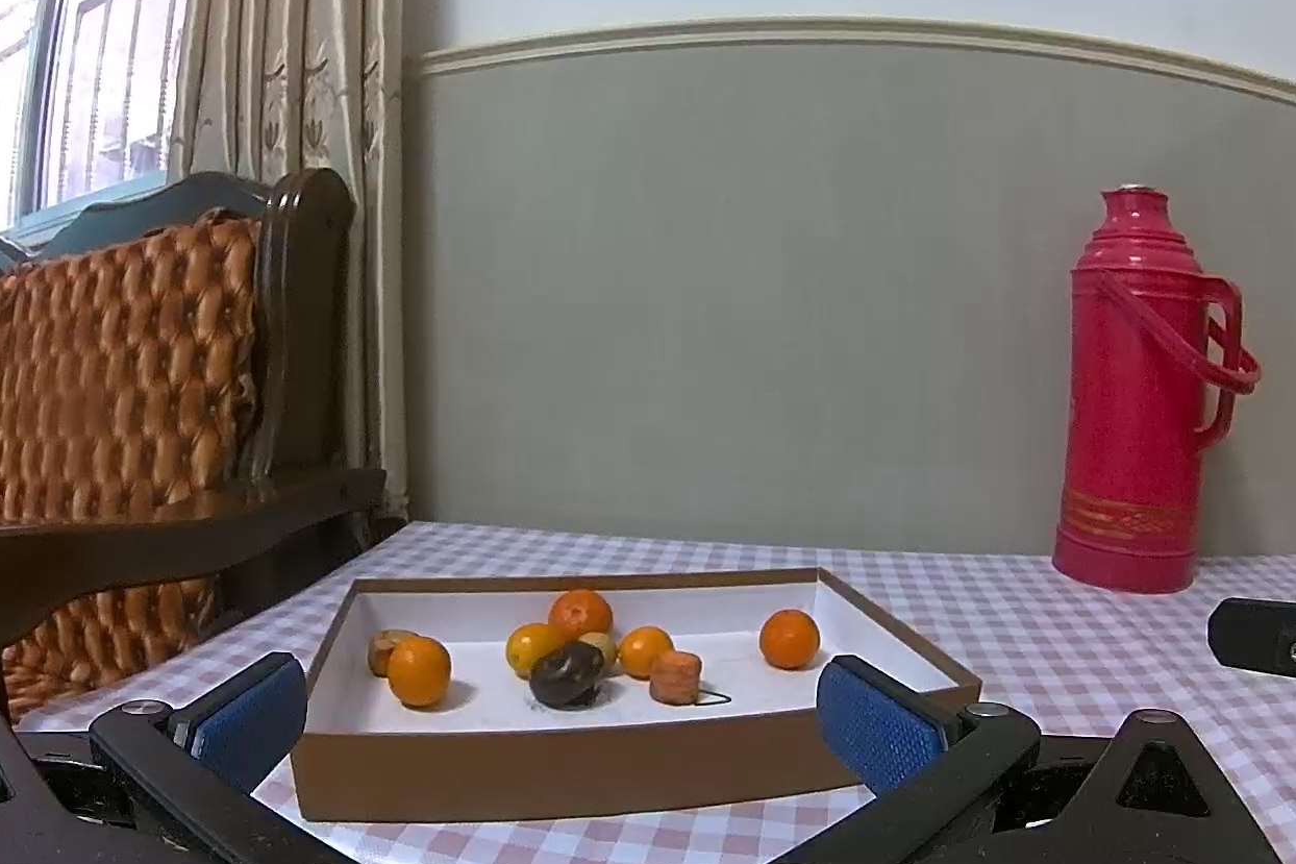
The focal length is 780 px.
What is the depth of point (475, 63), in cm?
81.2
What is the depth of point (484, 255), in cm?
84.6
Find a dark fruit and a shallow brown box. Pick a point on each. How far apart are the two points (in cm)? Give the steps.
Dark fruit: pixel (567, 676), depth ~ 41.0 cm
Shallow brown box: pixel (480, 757), depth ~ 30.3 cm
Gap in the image plane ~ 3.6 cm
Depth gap = 41.0 - 30.3 = 10.7 cm
Straight-line distance = sqrt(gap in the image plane**2 + depth gap**2) = sqrt(3.6**2 + 10.7**2) = 11.3 cm
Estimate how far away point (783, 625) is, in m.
0.462
